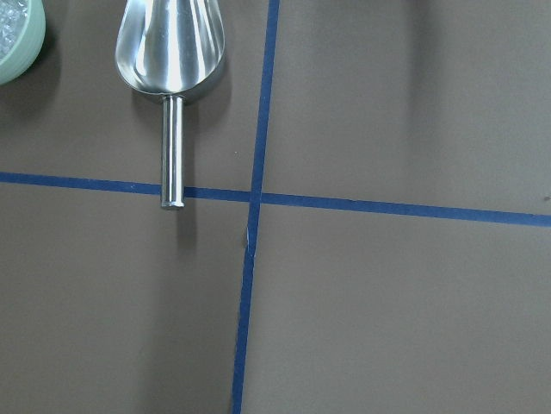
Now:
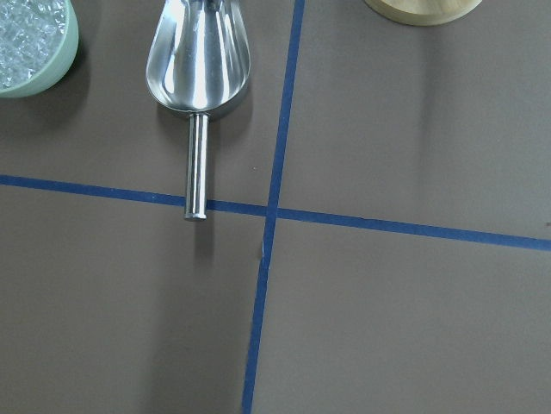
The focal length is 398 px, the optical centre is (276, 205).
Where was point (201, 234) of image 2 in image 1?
[183, 223]
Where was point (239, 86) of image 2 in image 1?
[214, 65]
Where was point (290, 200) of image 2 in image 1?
[274, 184]
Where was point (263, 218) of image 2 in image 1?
[247, 204]
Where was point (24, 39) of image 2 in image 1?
out of view
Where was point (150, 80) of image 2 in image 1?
[120, 63]
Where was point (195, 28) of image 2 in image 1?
[167, 7]
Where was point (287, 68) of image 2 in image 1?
[267, 45]
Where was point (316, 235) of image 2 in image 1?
[302, 220]
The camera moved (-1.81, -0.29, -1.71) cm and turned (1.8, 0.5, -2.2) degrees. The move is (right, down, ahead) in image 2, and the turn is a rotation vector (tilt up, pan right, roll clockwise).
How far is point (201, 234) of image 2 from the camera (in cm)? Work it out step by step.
Same point in image 1: (183, 223)
Lens distortion: small
Without the rotation = (183, 223) rotated by (-1.8, -0.5, 2.2) degrees = (178, 232)
Parallax in x = 178 - 201 = -23 px
Pixels from centre = 178 - 276 = -98 px
Depth = (focal length * move right - pixels from centre * move ahead) / parallax = (398 * (-1.81) - (-98) * (-1.71)) / (-23) = (-720.38 - 167.58) / (-23) = -887.96 / (-23) = 38.6 cm
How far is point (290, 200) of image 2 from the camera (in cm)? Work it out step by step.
Same point in image 1: (274, 184)
Lens distortion: small
Without the rotation = (274, 184) rotated by (-1.8, -0.5, 2.2) degrees = (271, 196)
Parallax in x = 271 - 290 = -19 px
Pixels from centre = 271 - 276 = -5 px
Depth = (focal length * move right - pixels from centre * move ahead) / parallax = (398 * (-1.81) - (-5) * (-1.71)) / (-19) = (-720.38 - 8.55) / (-19) = -728.93 / (-19) = 38.4 cm
